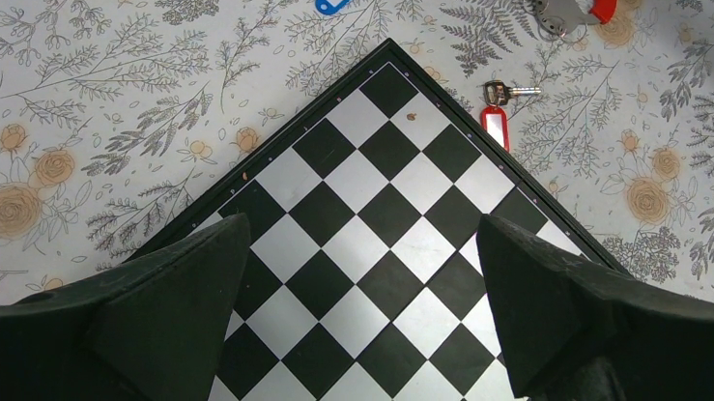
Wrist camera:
[request] Someone sees this photo directly on a screen. Which half, left or right, should they look at to find the part of the floral table cover at <149, 47>?
[reply] Left.
[request] Suppose the floral table cover at <149, 47> gets flicked horizontally so it crosses the whole picture before leaving. Does it go left or right?
[reply] Right.
